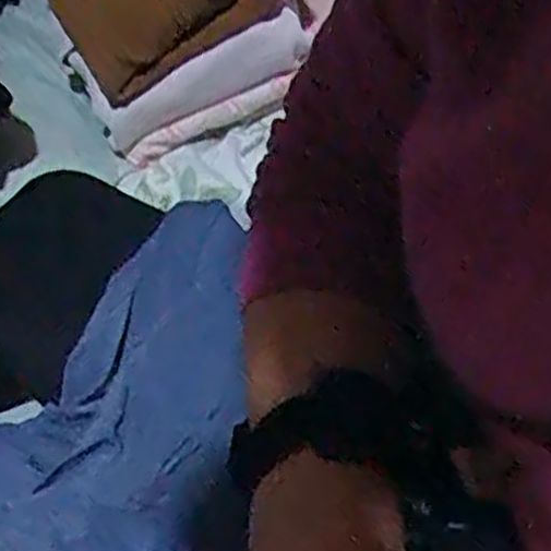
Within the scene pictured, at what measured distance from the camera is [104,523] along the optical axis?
41.8cm

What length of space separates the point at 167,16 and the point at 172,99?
6.1 cm

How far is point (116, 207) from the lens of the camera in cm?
63.2

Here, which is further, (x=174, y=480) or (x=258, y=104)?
(x=258, y=104)

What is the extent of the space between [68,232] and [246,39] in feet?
0.621

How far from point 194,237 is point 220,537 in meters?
0.151

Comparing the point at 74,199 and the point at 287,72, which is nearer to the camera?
the point at 74,199

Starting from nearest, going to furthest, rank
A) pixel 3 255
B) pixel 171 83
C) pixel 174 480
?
1. pixel 174 480
2. pixel 3 255
3. pixel 171 83

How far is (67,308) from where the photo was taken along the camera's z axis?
0.646 m

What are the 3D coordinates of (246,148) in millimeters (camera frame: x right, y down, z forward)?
(-23, -100, 681)

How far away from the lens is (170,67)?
0.621 m

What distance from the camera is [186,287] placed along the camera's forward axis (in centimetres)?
43.7

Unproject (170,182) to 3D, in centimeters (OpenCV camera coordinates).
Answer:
(-8.0, -7.1, 65.9)

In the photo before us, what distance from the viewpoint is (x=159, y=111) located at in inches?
25.49

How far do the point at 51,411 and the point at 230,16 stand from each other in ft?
1.052

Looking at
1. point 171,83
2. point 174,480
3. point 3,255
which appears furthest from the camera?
point 171,83

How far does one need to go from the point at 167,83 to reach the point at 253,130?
0.288ft

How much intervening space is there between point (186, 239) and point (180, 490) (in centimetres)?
12.6

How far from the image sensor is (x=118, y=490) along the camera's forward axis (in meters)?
0.415

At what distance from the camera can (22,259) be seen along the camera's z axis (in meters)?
0.582

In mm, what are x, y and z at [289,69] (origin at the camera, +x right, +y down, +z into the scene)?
(11, -158, 656)

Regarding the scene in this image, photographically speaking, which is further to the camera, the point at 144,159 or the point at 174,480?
the point at 144,159

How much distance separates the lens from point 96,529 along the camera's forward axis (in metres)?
0.420
